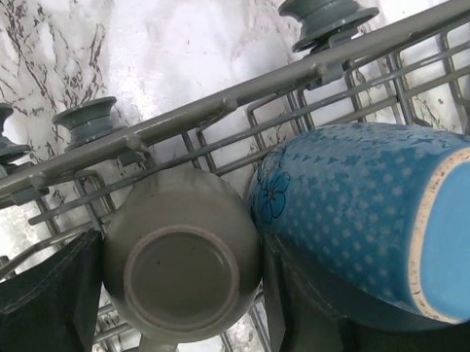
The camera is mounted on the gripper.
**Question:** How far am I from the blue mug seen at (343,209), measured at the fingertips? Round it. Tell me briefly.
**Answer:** From the fingertips, the distance to the blue mug seen at (343,209) comes to 6 centimeters.

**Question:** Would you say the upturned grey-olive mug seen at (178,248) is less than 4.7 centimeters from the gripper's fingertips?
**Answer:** Yes

